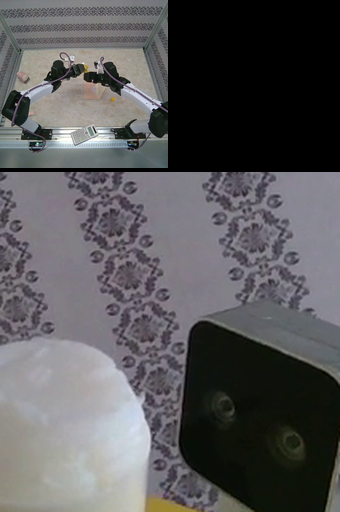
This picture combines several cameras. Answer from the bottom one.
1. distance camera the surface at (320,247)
66.9 centimeters.
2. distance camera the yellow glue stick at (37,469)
5.5 centimeters.
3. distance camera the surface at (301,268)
67.3 centimeters.
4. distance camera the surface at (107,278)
68.4 centimeters.
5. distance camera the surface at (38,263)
68.4 centimeters.
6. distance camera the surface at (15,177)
66.9 centimeters.
